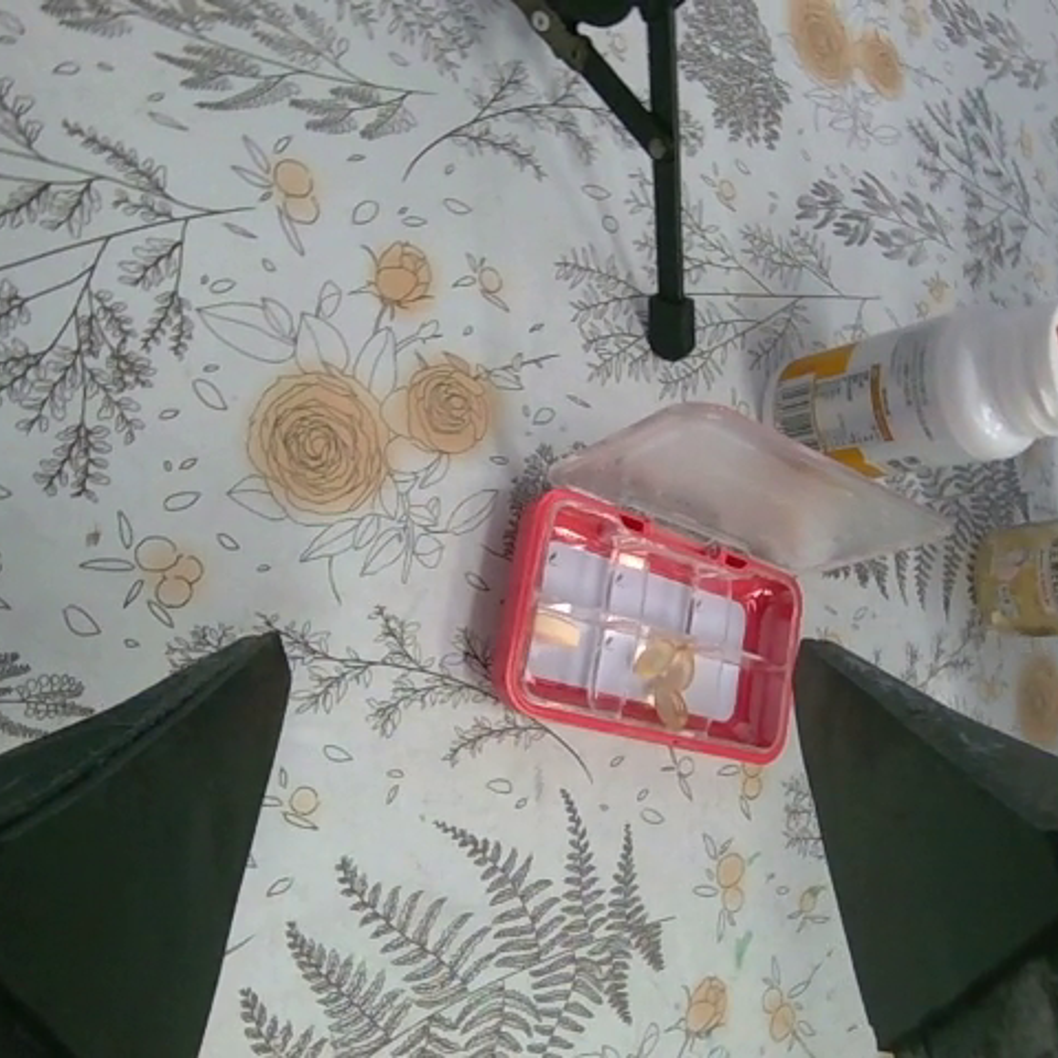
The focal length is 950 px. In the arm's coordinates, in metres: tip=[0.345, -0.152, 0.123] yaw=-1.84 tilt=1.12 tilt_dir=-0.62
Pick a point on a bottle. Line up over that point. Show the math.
Bottle: at (981, 380)
Where the gripper would land: (279, 661)
Error right in the image ≈ 0.178 m
Error up in the image ≈ 0.084 m
Image right, in the arm's axes = (cos(yaw), sin(yaw)) = (cos(-1.84), sin(-1.84)) = (-0.266, -0.964)
Image up, in the arm's axes = (-sin(yaw), cos(yaw)) = (0.964, -0.266)
Move = error right × image right + error up × image up = 0.178 × (-0.266, -0.964) + 0.084 × (0.964, -0.266) = (0.034, -0.194) m
New position = tip + move = (0.345, -0.152) + (0.034, -0.194) = (0.379, -0.346) m
Length of the move = √(0.034² + (-0.194)²) = 0.197 m
Lined up before the move (within 0.02 m)? 0.197 ≥ 0.02, so no
